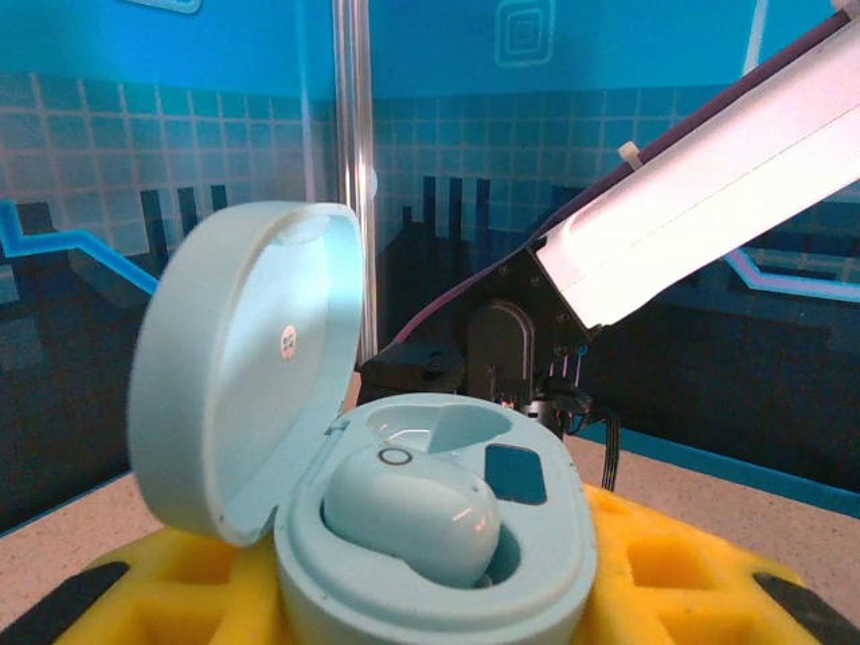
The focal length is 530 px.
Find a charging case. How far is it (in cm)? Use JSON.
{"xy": [288, 258], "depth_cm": 9.3}
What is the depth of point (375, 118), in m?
0.765
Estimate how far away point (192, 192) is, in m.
0.603
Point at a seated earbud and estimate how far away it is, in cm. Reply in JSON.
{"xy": [407, 504], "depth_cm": 6.3}
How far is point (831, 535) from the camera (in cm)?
48.0
